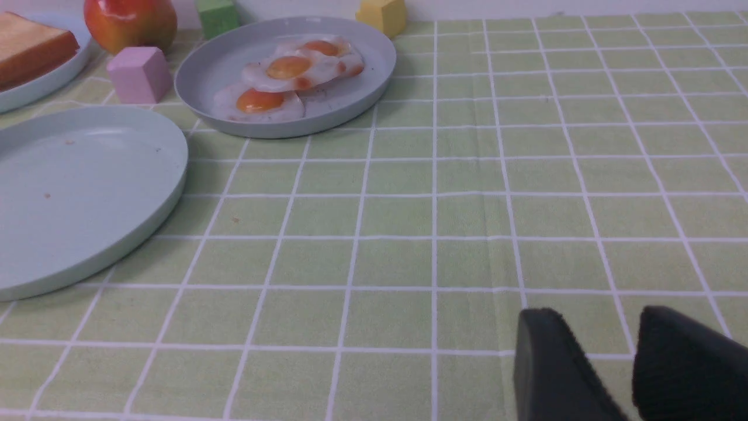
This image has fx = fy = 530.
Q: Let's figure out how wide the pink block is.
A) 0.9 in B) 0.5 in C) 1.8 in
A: C
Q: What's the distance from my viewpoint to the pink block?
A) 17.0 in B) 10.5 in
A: A
